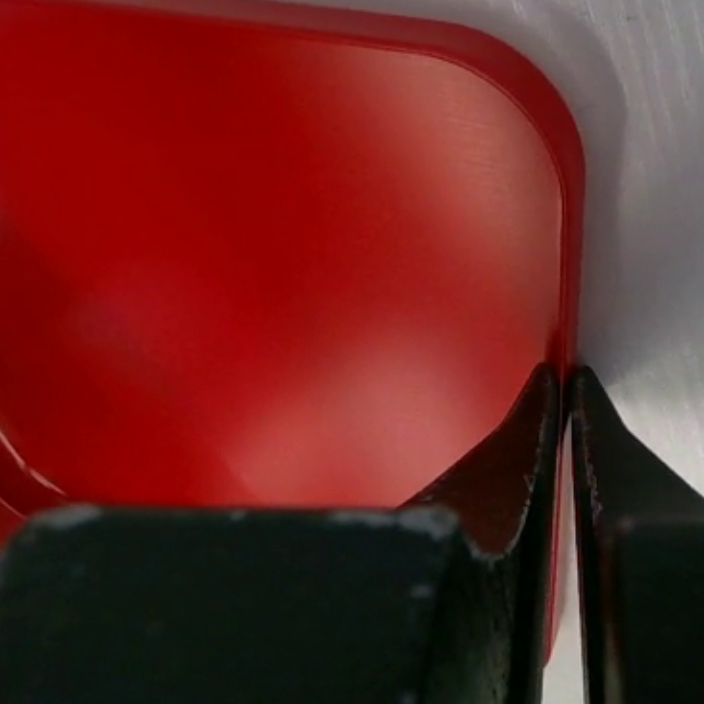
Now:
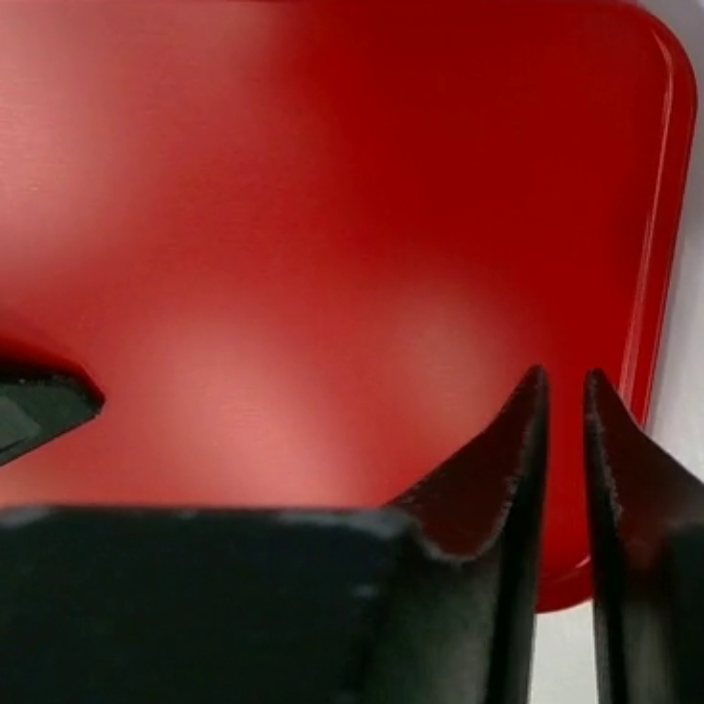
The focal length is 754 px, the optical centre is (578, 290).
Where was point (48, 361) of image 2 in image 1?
moved
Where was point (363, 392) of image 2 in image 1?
hidden
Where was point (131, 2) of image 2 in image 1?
out of view
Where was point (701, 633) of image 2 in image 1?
on the gripper
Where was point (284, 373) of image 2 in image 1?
hidden
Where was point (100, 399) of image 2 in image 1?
moved
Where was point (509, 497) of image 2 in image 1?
on the gripper
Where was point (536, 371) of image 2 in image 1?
on the gripper
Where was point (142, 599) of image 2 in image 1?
on the gripper
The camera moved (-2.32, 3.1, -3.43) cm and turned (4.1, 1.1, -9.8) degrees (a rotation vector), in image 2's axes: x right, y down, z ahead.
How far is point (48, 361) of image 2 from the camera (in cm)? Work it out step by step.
In image 1: it moved, so can't triangulate
Depth ≈ 17.3 cm
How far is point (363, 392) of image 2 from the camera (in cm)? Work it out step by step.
In image 1: hidden, so can't triangulate
Depth ≈ 18.8 cm
